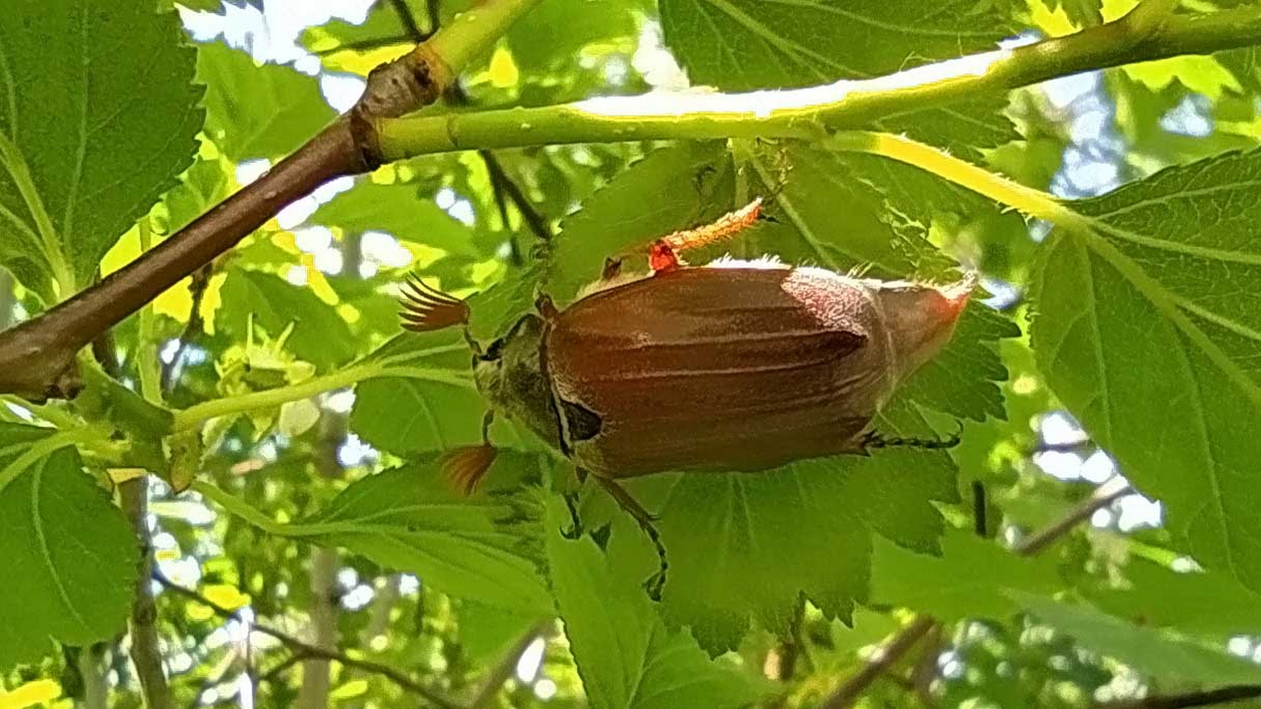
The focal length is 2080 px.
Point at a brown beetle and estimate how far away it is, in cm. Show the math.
Location: (703, 363)
Edge pixels: (481, 389), (950, 333)
Apparent size = sqrt((950 - 481)**2 + (389 - 333)**2) = 472 px
Physical size ~ 2.6 cm
Depth = focal length * physical size / apparent size = 2080 * 2.6 / 472 = 11.5 cm
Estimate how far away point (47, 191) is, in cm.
12.2
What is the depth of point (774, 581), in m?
0.13
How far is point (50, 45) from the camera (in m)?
0.12
